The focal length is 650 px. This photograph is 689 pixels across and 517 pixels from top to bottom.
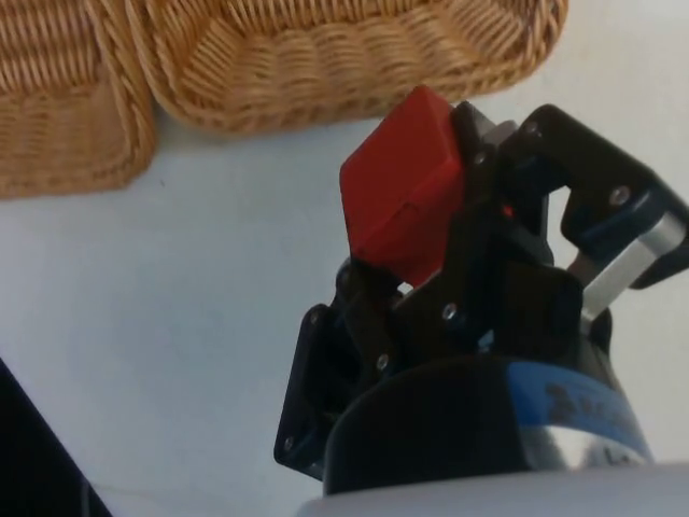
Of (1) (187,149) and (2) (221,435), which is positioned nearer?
(1) (187,149)

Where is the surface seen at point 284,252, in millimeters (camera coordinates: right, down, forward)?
(-43, -12, 450)

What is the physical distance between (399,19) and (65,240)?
26.6 centimetres

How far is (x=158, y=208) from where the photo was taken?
0.428 m

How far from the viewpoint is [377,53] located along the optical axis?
12.69 inches

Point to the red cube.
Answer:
[404, 183]

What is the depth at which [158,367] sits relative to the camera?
0.522 meters

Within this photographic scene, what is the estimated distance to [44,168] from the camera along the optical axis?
0.346 meters

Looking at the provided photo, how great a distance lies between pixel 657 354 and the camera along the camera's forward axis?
1.667ft

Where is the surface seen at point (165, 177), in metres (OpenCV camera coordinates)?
(-0.114, -0.058, 0.414)

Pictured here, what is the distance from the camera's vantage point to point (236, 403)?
548mm

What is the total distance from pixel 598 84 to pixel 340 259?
19.3 centimetres

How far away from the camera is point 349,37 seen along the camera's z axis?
0.331m

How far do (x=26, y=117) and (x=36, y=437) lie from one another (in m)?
0.323

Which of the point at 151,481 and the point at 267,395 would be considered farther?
the point at 151,481

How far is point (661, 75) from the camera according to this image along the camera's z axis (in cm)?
36.7

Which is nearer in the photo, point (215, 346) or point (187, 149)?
point (187, 149)

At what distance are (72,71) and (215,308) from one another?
19.0cm
